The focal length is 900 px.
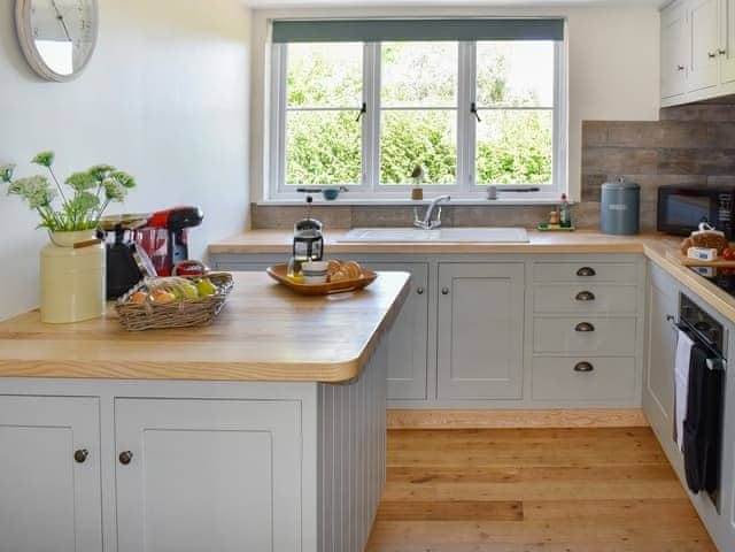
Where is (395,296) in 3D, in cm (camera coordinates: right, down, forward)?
(8, 6, 266)

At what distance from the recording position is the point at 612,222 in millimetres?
4496

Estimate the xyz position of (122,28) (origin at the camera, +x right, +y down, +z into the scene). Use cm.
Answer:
(-81, -82, 298)

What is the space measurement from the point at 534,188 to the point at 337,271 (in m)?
2.38

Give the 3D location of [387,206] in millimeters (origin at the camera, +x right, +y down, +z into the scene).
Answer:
(109, -376, 4859)

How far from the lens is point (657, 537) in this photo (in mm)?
3086

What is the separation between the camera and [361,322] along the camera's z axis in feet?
7.43

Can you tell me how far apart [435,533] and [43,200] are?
1.78 meters

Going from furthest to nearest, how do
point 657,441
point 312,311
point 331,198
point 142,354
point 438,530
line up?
1. point 331,198
2. point 657,441
3. point 438,530
4. point 312,311
5. point 142,354

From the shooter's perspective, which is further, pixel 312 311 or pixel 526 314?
pixel 526 314

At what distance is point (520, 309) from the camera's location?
13.7 feet

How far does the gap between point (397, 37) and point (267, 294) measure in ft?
8.17

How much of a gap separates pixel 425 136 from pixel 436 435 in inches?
65.8

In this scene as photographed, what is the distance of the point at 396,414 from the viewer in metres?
4.28

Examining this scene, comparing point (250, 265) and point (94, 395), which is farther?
point (250, 265)

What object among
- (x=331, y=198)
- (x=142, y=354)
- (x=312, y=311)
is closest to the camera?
(x=142, y=354)

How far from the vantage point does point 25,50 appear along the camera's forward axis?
2.32m

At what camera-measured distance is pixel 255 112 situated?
4840 millimetres

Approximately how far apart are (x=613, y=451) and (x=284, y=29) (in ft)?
8.88

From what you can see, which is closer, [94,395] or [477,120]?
[94,395]

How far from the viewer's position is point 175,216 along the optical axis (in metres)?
2.78

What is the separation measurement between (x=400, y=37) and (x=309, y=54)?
1.72ft

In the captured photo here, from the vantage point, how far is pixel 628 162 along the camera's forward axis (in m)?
4.77
